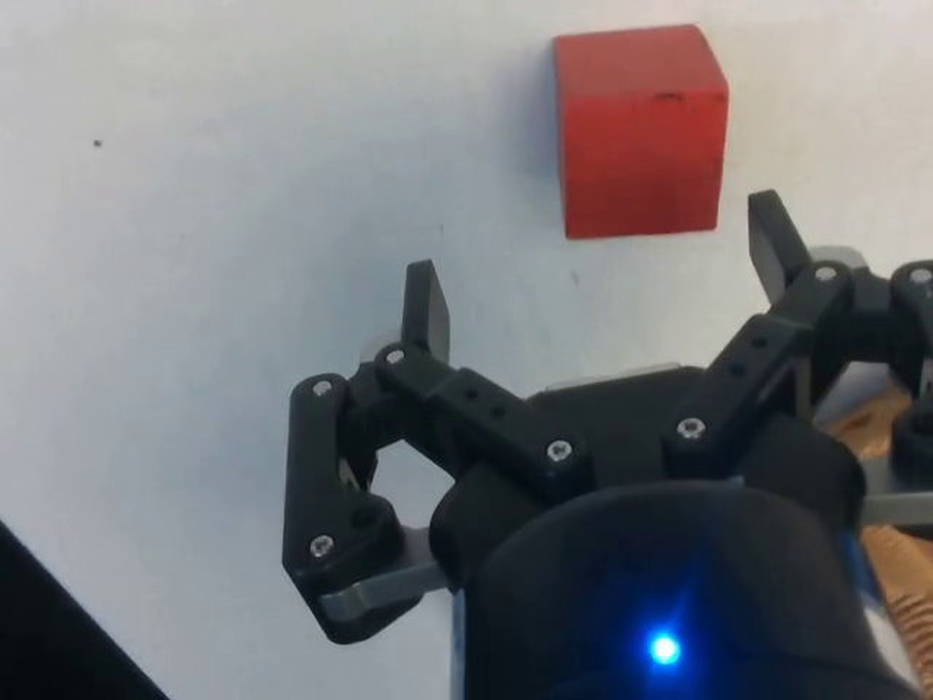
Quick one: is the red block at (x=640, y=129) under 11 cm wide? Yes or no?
Yes.
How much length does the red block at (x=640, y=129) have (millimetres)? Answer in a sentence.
The longest visible dimension of the red block at (x=640, y=129) is 69 mm.
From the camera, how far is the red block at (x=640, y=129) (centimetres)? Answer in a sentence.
Looking through the camera, the red block at (x=640, y=129) is about 25.8 cm away.
